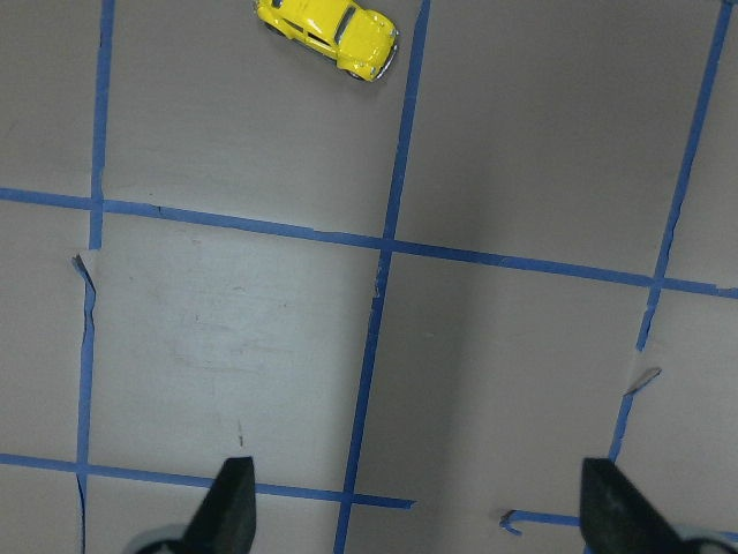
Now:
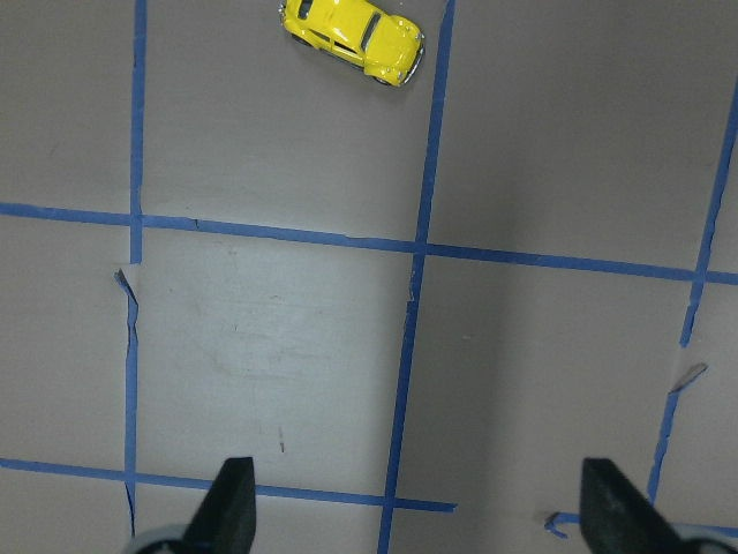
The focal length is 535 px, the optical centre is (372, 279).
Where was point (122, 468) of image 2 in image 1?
[74, 458]
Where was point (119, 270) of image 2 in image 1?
[76, 255]
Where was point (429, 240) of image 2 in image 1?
[396, 237]
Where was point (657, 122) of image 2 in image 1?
[622, 131]
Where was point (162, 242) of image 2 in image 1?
[123, 229]
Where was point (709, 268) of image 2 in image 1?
[666, 275]
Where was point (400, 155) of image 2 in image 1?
[371, 150]
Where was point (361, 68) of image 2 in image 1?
[334, 61]
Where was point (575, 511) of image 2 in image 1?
[531, 509]
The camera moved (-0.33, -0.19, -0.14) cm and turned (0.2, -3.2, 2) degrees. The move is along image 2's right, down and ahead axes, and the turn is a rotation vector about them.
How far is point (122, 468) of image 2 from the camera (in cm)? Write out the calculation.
In image 1: (74, 458)
Lens distortion: small
Without the rotation = (74, 458) rotated by (-0.2, 3.2, -2) degrees = (118, 464)
Parallax in x = 118 − 122 = -4 px, too small to triangulate
Depth ≈ 49.4 cm
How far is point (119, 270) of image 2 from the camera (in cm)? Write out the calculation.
In image 1: (76, 255)
Lens distortion: small
Without the rotation = (76, 255) rotated by (-0.2, 3.2, -2) degrees = (113, 267)
Parallax in x = 113 − 119 = -6 px, too small to triangulate
Depth ≈ 46.1 cm
